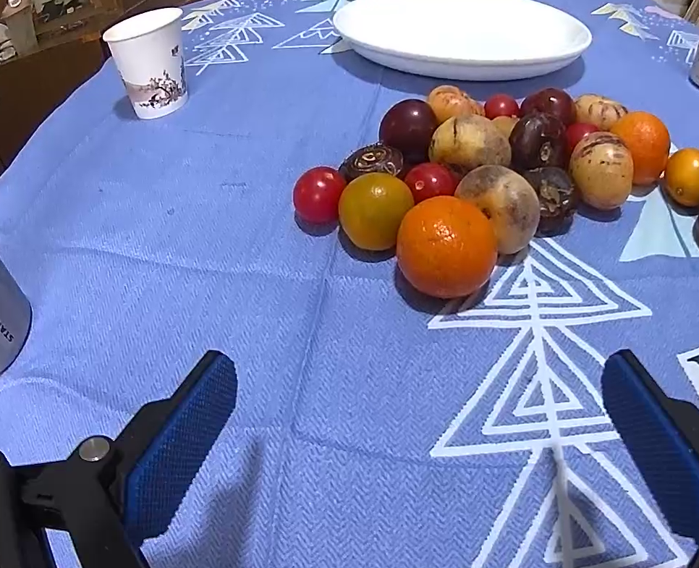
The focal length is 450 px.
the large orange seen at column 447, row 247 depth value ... 17.8 cm
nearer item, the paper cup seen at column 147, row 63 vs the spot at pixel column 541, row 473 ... The spot at pixel column 541, row 473
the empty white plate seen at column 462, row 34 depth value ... 40.5 cm
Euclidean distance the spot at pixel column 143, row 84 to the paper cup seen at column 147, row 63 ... 1.9 cm
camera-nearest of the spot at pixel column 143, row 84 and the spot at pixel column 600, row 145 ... The spot at pixel column 600, row 145
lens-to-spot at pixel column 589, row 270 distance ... 20.4 cm
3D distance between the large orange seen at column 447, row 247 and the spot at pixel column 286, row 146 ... 16.6 cm
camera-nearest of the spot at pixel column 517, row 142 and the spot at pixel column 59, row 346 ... The spot at pixel column 59, row 346
